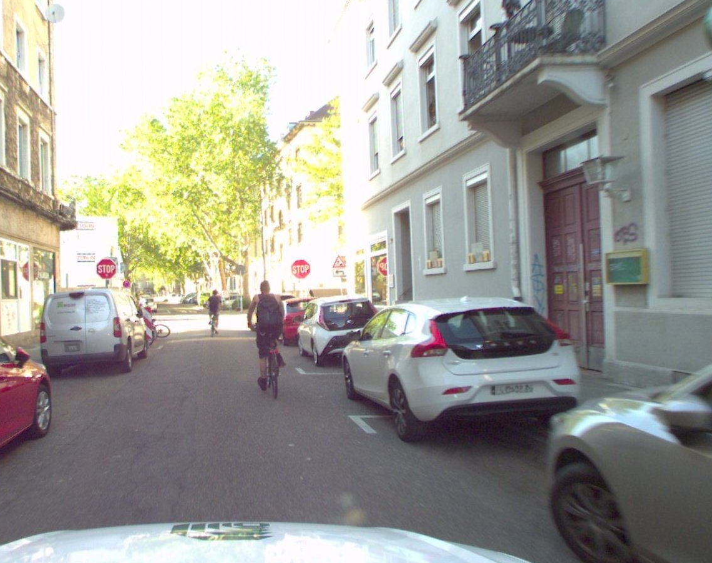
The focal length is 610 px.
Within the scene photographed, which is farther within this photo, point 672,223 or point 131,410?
point 672,223

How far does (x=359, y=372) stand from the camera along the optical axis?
836 centimetres

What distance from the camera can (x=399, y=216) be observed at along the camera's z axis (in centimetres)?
1986

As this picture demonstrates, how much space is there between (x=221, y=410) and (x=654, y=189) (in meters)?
6.25

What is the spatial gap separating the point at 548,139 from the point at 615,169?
226 centimetres

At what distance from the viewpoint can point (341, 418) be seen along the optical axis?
25.2ft

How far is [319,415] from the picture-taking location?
7.78 metres

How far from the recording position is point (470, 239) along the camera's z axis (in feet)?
47.6

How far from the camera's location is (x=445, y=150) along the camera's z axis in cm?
1504

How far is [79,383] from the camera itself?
10.4m

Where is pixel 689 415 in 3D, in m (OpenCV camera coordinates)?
(1.39, 0.58, 3.06)

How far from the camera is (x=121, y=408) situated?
25.6 feet

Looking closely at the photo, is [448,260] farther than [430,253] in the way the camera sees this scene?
No

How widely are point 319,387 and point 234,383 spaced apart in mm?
1482

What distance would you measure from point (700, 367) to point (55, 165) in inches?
920

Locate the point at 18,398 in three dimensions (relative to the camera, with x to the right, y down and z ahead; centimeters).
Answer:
(-341, 118, 551)

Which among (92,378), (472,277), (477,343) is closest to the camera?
(477,343)

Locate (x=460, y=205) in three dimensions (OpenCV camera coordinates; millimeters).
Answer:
(2172, -1703, 14856)

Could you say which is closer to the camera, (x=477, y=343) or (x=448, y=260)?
(x=477, y=343)

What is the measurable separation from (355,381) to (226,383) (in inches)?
108

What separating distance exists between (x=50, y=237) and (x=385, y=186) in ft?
39.8

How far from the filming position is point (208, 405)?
8.06 meters

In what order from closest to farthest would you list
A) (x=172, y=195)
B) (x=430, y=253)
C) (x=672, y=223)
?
(x=672, y=223) → (x=430, y=253) → (x=172, y=195)
